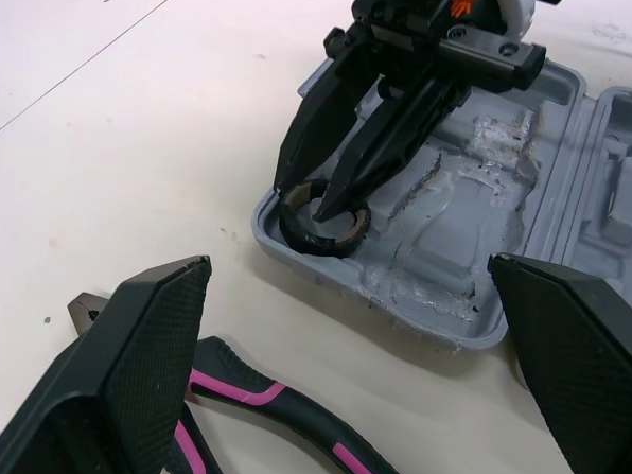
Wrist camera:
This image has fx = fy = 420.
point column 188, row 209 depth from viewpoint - 22 centimeters
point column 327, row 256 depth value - 19 centimeters
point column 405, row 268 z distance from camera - 19 centimeters
